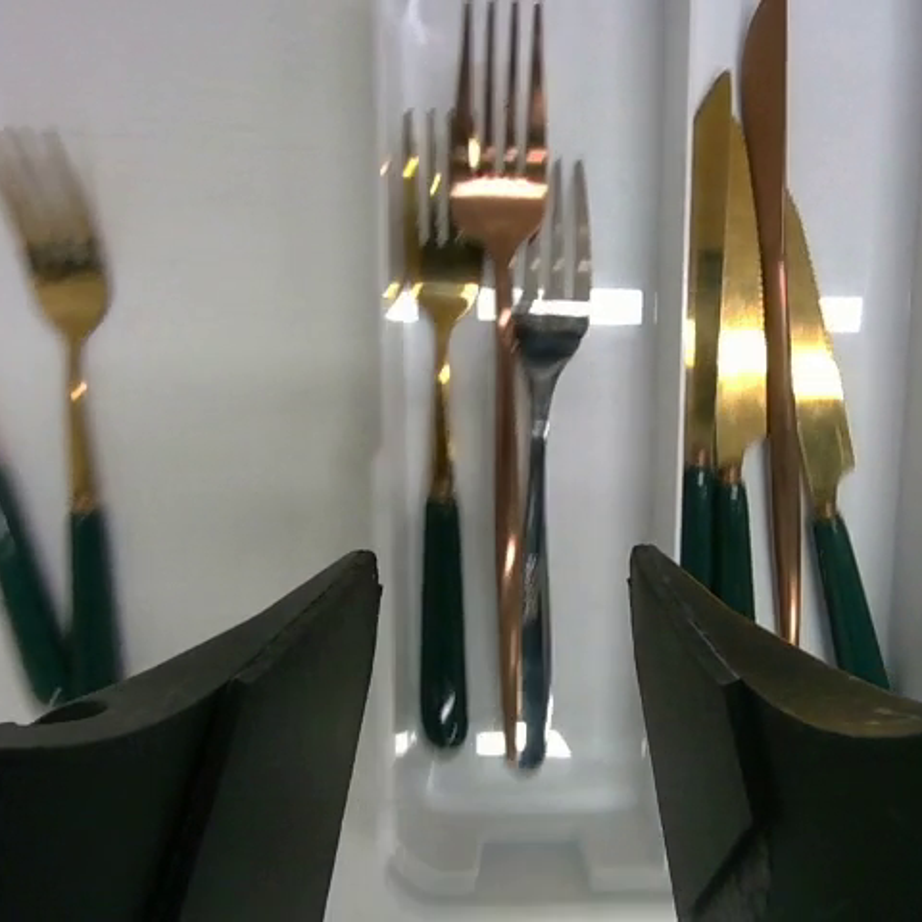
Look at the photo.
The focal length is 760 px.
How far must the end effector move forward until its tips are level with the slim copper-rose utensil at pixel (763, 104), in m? About 0.143 m along the axis.
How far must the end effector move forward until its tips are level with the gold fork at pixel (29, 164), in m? About 0.132 m along the axis.
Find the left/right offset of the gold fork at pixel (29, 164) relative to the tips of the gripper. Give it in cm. Best guess: 14.3 cm left.
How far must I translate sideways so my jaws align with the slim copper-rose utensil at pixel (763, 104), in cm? 7.5 cm right to line up with the slim copper-rose utensil at pixel (763, 104).
